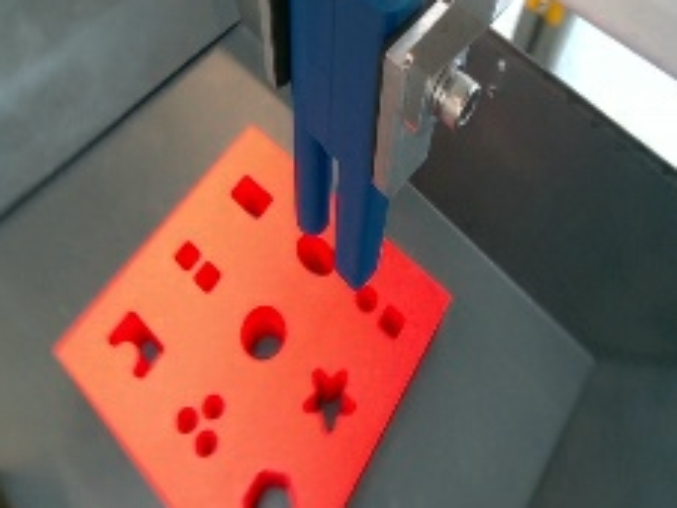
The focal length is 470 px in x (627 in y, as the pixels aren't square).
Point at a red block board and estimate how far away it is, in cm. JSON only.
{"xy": [230, 360], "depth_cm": 36.3}
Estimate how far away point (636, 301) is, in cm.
37.8
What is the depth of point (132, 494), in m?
0.366
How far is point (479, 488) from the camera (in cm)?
37.5
